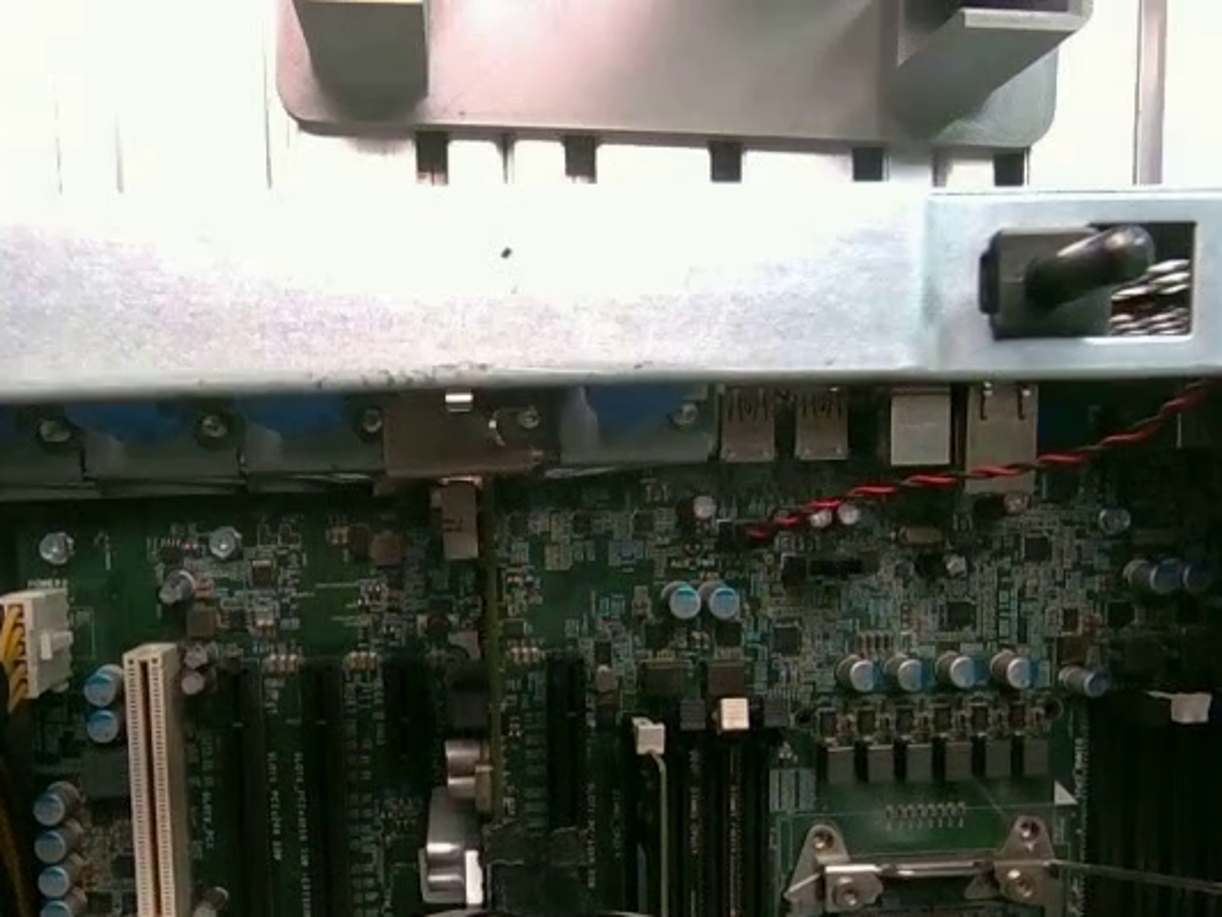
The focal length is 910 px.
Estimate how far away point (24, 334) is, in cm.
7.5
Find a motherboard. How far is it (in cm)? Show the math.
Location: (720, 706)
Opposite edges: (33, 753), (1090, 739)
Size in pixels = sqrt((1090 - 33)**2 + (753 - 739)**2) = 1057 px
Real size ~ 27.5 cm
Distance = focal length * real size / size in pixels = 910 * 27.5 / 1057 = 23.7 cm
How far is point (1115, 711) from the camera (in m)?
0.234
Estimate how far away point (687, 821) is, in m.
0.230
